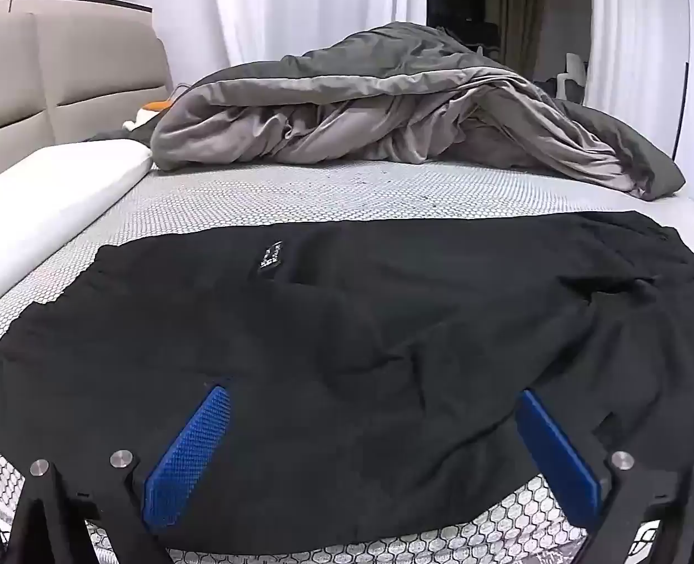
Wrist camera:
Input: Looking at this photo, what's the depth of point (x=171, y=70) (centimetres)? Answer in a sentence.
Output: Looking through the camera, point (x=171, y=70) is about 154.5 cm away.
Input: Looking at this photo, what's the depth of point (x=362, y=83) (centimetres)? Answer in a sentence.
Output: Looking through the camera, point (x=362, y=83) is about 44.2 cm away.
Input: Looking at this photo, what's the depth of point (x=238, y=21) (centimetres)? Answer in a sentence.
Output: Looking through the camera, point (x=238, y=21) is about 139.7 cm away.
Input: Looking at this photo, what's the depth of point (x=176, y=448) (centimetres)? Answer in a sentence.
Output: Looking through the camera, point (x=176, y=448) is about 7.4 cm away.
